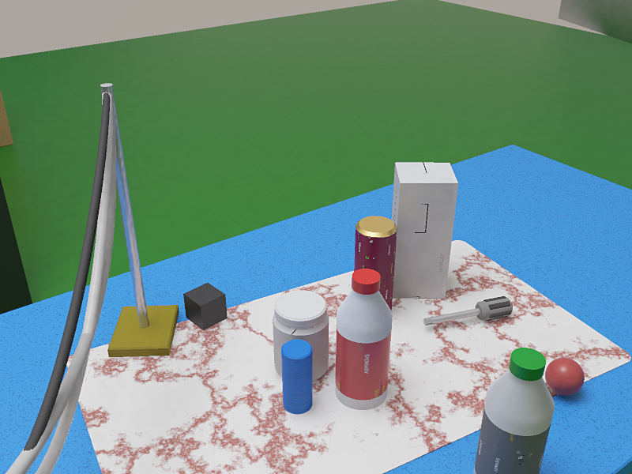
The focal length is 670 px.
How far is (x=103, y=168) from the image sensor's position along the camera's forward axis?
2.222 feet

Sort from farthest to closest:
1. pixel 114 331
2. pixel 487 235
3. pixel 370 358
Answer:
pixel 487 235, pixel 114 331, pixel 370 358

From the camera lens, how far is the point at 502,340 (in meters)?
0.858

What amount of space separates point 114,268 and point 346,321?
5.441 ft

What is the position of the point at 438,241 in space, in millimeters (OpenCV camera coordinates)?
(164, 6, 893)

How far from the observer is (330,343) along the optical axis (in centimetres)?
85.3

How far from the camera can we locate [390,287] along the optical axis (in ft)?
2.885

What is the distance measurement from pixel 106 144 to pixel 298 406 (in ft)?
1.140

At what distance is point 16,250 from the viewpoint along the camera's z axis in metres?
1.889

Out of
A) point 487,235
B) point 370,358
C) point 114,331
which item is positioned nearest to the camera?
point 370,358

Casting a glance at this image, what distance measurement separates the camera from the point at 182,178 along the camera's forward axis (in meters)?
2.822

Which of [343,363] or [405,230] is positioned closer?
[343,363]

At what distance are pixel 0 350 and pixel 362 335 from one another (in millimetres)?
472

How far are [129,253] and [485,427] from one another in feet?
1.480

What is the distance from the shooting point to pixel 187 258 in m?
1.037

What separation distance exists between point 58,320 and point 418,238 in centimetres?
49.5

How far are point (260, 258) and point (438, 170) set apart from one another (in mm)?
316

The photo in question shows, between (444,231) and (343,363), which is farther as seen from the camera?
(444,231)

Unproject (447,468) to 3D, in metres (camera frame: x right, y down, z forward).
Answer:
(0.134, 0.236, 0.680)

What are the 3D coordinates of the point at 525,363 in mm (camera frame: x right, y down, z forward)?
(183, 110, 583)

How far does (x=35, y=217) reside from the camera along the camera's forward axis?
2518 millimetres

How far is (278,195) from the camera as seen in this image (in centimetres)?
268.3

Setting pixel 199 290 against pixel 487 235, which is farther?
pixel 487 235
